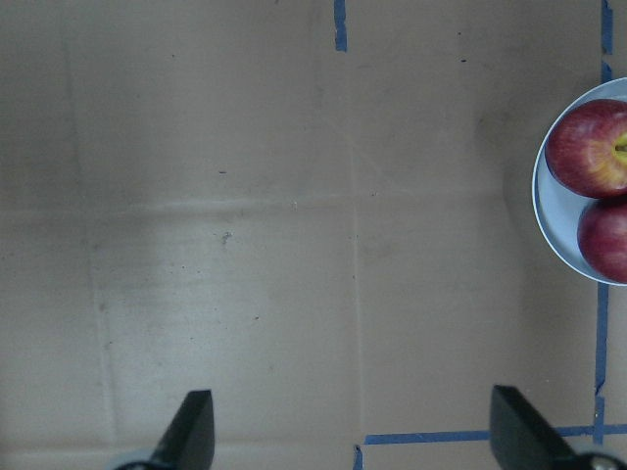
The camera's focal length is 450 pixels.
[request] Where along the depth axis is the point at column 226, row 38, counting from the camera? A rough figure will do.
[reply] 40 cm
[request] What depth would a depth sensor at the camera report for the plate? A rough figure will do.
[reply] 40 cm
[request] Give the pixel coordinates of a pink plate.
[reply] not in the image
